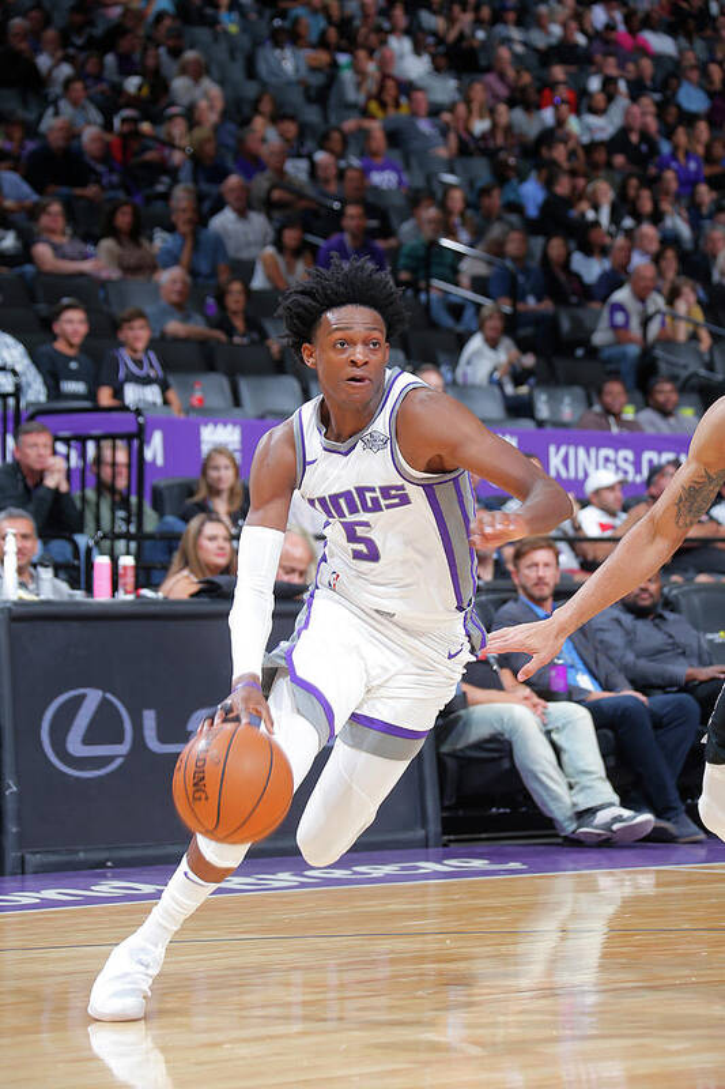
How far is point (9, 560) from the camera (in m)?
6.742
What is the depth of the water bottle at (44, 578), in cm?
715.2
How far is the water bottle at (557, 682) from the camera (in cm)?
771.9
